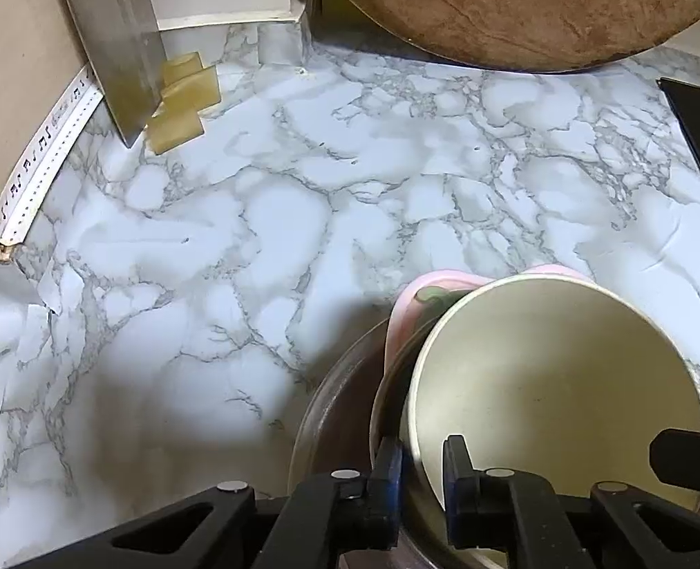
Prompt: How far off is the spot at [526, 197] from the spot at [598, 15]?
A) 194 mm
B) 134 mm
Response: A) 194 mm

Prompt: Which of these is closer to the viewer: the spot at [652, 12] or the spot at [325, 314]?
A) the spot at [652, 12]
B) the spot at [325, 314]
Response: B) the spot at [325, 314]

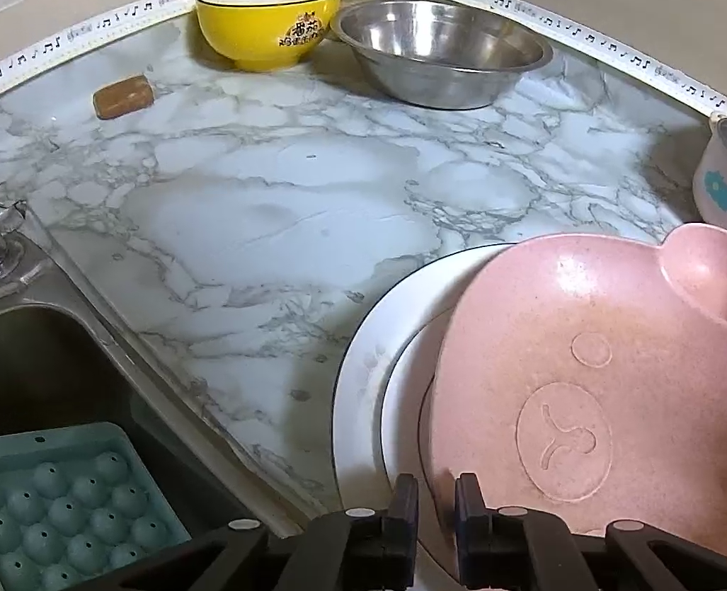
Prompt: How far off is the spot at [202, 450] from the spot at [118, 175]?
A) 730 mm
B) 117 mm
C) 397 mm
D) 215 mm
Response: D) 215 mm

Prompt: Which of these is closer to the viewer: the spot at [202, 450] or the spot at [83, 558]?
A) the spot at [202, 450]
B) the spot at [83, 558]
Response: A) the spot at [202, 450]

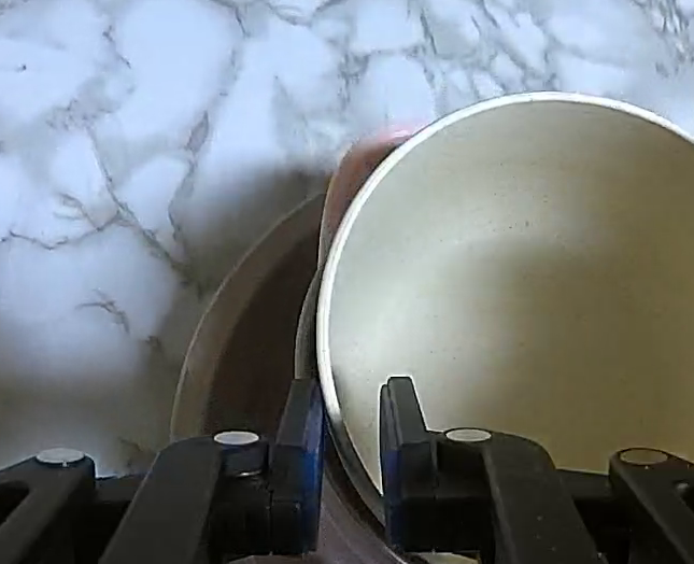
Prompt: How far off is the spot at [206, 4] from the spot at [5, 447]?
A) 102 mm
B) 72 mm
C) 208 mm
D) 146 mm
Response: C) 208 mm

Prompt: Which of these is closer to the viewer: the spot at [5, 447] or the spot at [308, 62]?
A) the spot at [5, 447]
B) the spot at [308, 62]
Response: A) the spot at [5, 447]

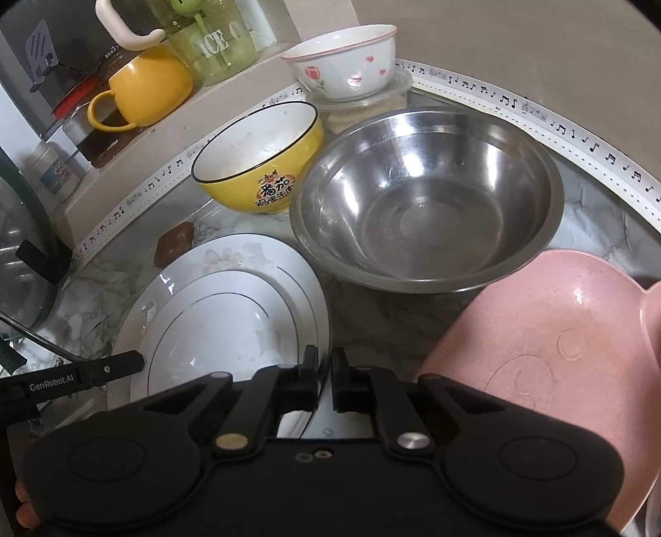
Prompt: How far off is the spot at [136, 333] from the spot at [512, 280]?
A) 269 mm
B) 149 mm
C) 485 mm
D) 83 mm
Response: A) 269 mm

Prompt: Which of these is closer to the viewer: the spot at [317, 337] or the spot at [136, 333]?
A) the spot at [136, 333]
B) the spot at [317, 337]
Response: B) the spot at [317, 337]

